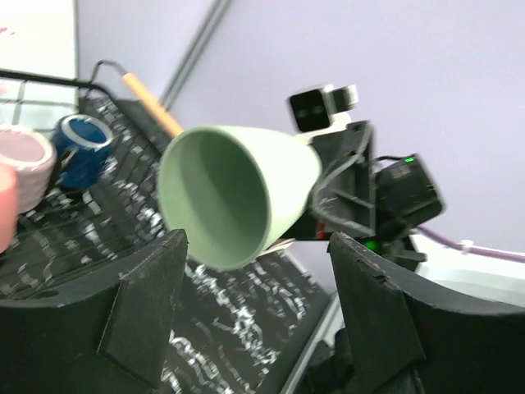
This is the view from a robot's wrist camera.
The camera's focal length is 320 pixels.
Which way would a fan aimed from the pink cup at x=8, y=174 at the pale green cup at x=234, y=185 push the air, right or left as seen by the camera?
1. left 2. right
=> 2
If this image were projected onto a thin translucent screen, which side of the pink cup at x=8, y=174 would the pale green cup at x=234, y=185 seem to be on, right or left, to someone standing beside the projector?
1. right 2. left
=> 1
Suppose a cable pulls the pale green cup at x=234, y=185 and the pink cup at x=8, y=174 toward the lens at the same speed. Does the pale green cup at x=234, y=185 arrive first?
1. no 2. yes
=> 2
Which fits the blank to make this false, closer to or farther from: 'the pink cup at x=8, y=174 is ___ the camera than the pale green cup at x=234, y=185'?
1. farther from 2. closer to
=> 2
